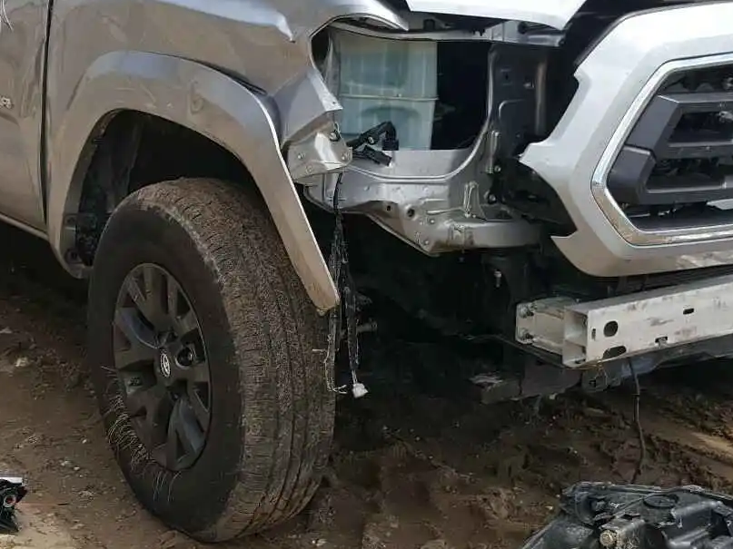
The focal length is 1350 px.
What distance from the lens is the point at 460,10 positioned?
283 cm

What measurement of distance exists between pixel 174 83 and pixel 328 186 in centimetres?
56

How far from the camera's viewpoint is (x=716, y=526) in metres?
3.15

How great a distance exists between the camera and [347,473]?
12.6ft

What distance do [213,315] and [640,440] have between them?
1.61 metres

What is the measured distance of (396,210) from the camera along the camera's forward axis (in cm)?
288

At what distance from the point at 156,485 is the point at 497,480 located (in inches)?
38.8

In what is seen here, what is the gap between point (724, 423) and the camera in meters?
4.32

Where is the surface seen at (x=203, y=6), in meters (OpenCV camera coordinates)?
(-0.39, -0.64, 3.17)

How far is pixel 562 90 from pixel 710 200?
1.46 ft

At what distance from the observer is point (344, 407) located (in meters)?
4.28

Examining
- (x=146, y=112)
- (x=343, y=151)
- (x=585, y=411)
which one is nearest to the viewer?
(x=343, y=151)

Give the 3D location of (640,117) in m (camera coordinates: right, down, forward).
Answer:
(0.60, -0.34, 2.91)

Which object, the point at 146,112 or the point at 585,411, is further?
the point at 585,411

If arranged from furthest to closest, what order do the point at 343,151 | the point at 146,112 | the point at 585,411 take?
the point at 585,411, the point at 146,112, the point at 343,151

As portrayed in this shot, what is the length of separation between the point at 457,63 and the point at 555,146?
0.35m

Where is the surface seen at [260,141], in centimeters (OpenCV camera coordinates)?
(-23, -30, 296)

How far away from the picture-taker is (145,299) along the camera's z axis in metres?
3.39

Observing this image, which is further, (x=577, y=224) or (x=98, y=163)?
(x=98, y=163)

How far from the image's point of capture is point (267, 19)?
2.98 metres

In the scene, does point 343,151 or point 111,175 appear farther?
point 111,175

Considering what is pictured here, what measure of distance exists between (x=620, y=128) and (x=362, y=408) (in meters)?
1.71

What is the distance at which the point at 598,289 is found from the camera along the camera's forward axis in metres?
3.15
